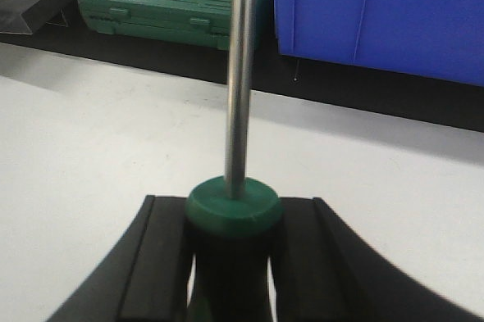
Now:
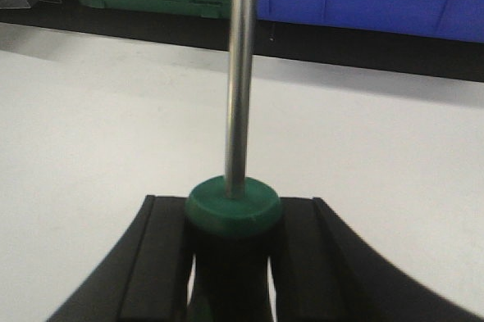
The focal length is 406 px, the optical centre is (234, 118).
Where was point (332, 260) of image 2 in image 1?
on the gripper
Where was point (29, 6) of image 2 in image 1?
[31, 32]
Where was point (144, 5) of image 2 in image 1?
[156, 33]
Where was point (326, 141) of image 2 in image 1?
[355, 208]
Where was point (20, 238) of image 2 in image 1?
[4, 312]
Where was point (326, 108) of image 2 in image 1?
[355, 165]
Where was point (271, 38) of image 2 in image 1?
[294, 78]
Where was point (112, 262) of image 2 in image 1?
on the gripper
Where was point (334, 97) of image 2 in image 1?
[364, 150]
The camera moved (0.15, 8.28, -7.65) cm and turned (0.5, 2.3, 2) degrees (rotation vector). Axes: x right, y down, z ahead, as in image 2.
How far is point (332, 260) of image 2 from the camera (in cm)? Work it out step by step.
In image 1: it moves with the camera, so can't triangulate
Depth by eye: about 8.3 cm
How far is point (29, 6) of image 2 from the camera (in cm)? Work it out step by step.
In image 1: (31, 32)
Lens distortion: small
With the camera's turn undone = (31, 32) rotated by (-0.5, -2.3, -2) degrees = (8, 41)
Parallax in y = 41 - 6 = 35 px
Pixels from centre = 41 - 118 = -77 px
Depth = (focal length * move down - pixels from centre * move ahead) / parallax = (406 * 8.28 - (-77) * (-7.65)) / 35 = (3361.68 - 589.05) / 35 = 2772.63 / 35 = 79.2 cm
